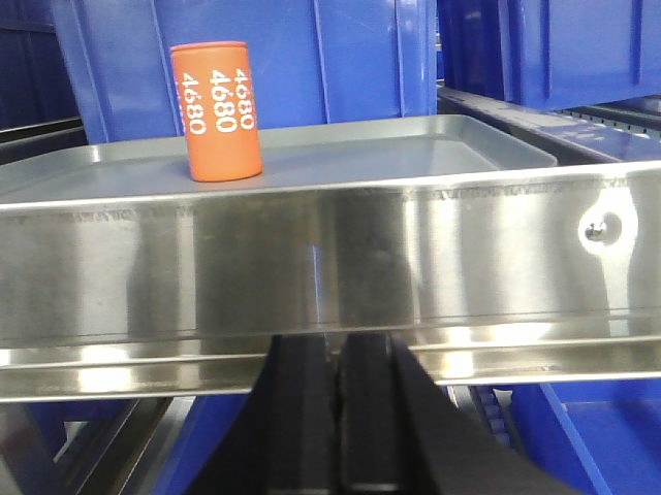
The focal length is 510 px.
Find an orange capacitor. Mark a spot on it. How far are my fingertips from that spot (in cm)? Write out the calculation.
Where the fingertips would meet: at (330, 357), depth ≈ 12.0 cm
Orange capacitor: at (215, 109), depth ≈ 31.1 cm
Ahead = object depth − fingertip depth = 31.1 − 12.0 = 19.1 cm
Right of the fingertips ≈ -7.0 cm
Down from the fingertips ≈ -10.4 cm
Total distance = √(ahead² + right² + down²) = √(19.1² + (-7.0)² + (-10.4)²) = 22.8 cm
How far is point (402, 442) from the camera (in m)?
0.083
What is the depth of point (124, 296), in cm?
22.5
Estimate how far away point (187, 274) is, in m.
0.206
